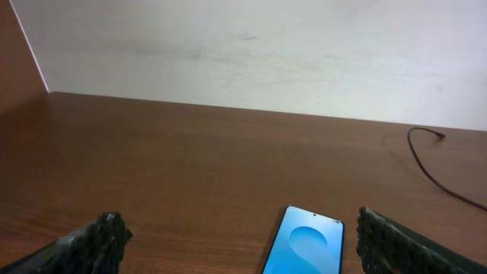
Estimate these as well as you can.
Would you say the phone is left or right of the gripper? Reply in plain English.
Right, no doubt.
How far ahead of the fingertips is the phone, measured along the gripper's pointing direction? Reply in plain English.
Around 12.0 centimeters to go.
